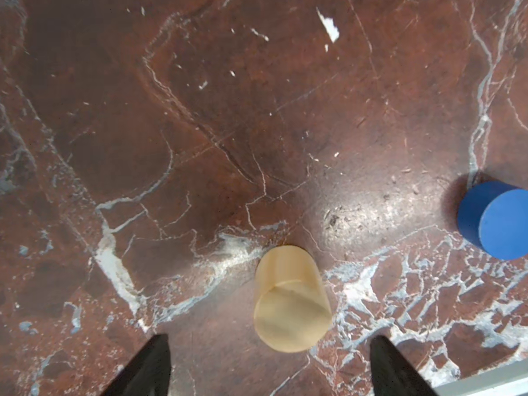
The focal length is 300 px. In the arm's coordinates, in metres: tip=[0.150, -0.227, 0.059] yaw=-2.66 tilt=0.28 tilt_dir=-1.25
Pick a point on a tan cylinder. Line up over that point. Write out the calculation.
Tan cylinder: at (291, 300)
Spot straight below the gripper: (267, 313)
Gap right in the image ≈ 0.009 m
Gap up in the image ≈ 0.005 m
Image right, in the arm's axes = (cos(yaw), sin(yaw)) = (cos(-2.66), sin(-2.66)) = (-0.886, -0.463)
Image up, in the arm's axes = (-sin(yaw), cos(yaw)) = (0.463, -0.886)
Move = gap right × image right + gap up × image up = 0.009 × (-0.886, -0.463) + 0.005 × (0.463, -0.886) = (-0.006, -0.009) m
Target = tip + move = (0.150, -0.227) + (-0.006, -0.009) = (0.144, -0.236) m
Distance to move = √((-0.006)² + (-0.009)²) = 0.011 m
Lined up before moving (within 0.02 m)? 0.011 < 0.02, so yes
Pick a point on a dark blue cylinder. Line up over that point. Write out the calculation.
Dark blue cylinder: at (502, 219)
Spot straight below the gripper: (267, 313)
Gap right in the image ≈ 0.100 m
Gap up in the image ≈ 0.030 m
Image right, in the arm's axes = (cos(yaw), sin(yaw)) = (cos(-2.66), sin(-2.66)) = (-0.886, -0.463)
Image up, in the arm's axes = (-sin(yaw), cos(yaw)) = (0.463, -0.886)
Move = gap right × image right + gap up × image up = 0.100 × (-0.886, -0.463) + 0.030 × (0.463, -0.886) = (-0.075, -0.073) m
Target = tip + move = (0.150, -0.227) + (-0.075, -0.073) = (0.075, -0.300) m
Distance to move = √((-0.075)² + (-0.073)²) = 0.105 m
Lined up before moving (within 0.02 m)? 0.105 ≥ 0.02, so no
